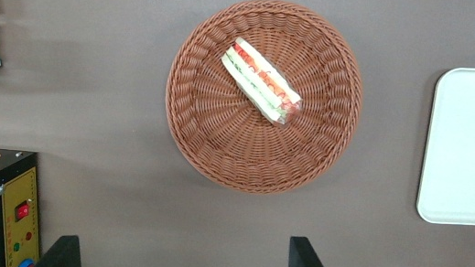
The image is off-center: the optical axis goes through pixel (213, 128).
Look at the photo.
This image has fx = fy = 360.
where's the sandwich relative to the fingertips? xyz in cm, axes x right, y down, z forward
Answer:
[7.5, -11.7, 32.1]
